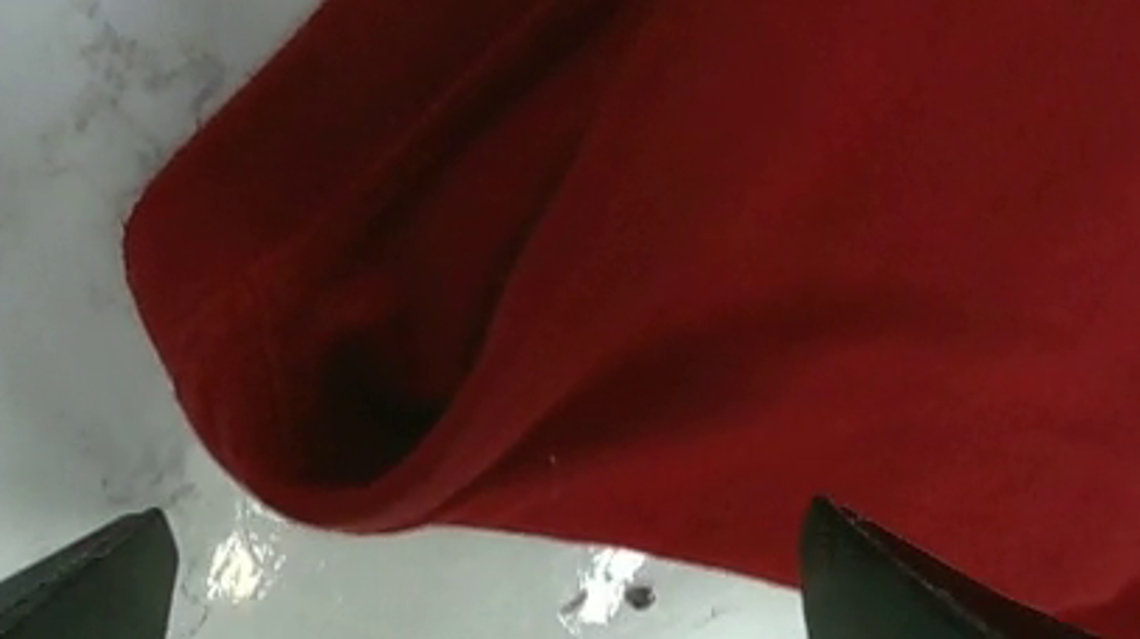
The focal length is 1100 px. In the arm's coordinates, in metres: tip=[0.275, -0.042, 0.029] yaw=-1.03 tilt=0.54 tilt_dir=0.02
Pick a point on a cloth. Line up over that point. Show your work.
Cloth: pixel (816, 110)
Going straight down, the gripper lands at: (467, 518)
Gap right in the image ≈ 0.050 m
Gap up in the image ≈ 0.053 m
Image right, in the arm's axes = (cos(yaw), sin(yaw)) = (cos(-1.03), sin(-1.03)) = (0.515, -0.857)
Image up, in the arm's axes = (-sin(yaw), cos(yaw)) = (0.857, 0.515)
Move = gap right · image right + gap up · image up = 0.050 · (0.515, -0.857) + 0.053 · (0.857, 0.515) = (0.071, -0.016) m
New position = tip + move = (0.275, -0.042) + (0.071, -0.016) = (0.346, -0.058) m
Length of the move = √(0.071² + (-0.016)²) = 0.073 m
Lined up to begin with (within 0.02 m)? 0.073 ≥ 0.02, so no
